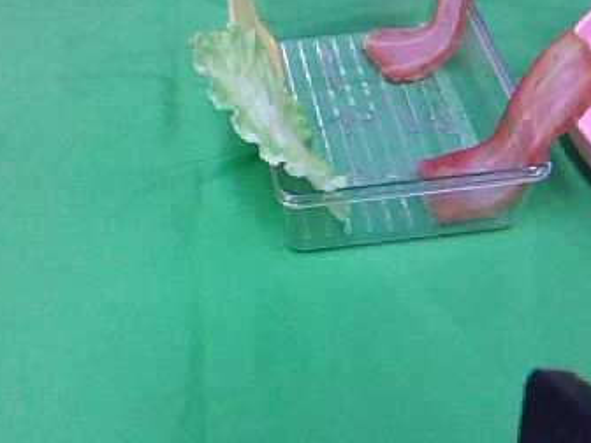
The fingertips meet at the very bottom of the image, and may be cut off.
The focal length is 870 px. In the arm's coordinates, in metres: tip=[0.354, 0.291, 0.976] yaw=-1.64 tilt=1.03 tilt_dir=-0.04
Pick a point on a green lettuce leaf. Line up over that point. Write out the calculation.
Green lettuce leaf: pixel (259, 111)
Spot straight below the gripper: below the picture
Offset right in the picture: about 0.007 m
Offset up in the picture: about 0.252 m
Picture right, in the arm's axes = (cos(yaw), sin(yaw)) = (cos(-1.64), sin(-1.64)) = (-0.069, -0.998)
Picture up, in the arm's axes = (-sin(yaw), cos(yaw)) = (0.998, -0.069)
Move = offset right * picture right + offset up * picture up = 0.007 * (-0.069, -0.998) + 0.252 * (0.998, -0.069) = (0.251, -0.024) m
Goal = tip + move = (0.354, 0.291) + (0.251, -0.024) = (0.605, 0.267) m
Distance to move = sqrt(0.251^2 + (-0.024)^2) = 0.252 m
Lined up before moving (within 0.02 m)? 0.252 >= 0.02, so no
